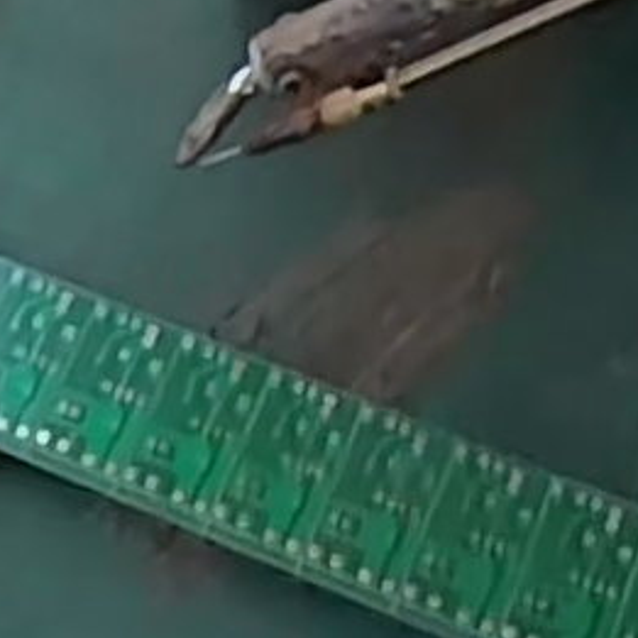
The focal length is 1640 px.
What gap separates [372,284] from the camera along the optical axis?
0.372 meters

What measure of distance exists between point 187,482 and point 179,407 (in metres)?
0.017

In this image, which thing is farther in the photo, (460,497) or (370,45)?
(460,497)

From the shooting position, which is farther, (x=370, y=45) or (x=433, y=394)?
(x=433, y=394)

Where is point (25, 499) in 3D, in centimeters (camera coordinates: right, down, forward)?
(-6.3, 3.8, 35.1)

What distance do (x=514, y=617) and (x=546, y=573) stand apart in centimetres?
1.1

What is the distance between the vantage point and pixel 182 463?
0.342 metres

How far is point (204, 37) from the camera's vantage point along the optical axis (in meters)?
0.393

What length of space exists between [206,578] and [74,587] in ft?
0.091

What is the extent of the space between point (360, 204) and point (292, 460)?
0.069 m

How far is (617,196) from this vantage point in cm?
39.4

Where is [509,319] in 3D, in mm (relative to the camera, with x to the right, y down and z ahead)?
(42, 0, 371)

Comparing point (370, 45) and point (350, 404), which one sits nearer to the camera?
point (370, 45)

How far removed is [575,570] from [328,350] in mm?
75

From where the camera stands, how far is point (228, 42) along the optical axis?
39.1cm

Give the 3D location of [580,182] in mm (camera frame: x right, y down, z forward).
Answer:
(63, -33, 397)

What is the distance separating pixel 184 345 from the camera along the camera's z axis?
0.352 meters

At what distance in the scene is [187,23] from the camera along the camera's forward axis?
396 mm

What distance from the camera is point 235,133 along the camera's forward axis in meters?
0.308

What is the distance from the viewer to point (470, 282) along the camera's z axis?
37.7cm

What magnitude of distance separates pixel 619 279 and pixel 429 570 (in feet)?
0.288
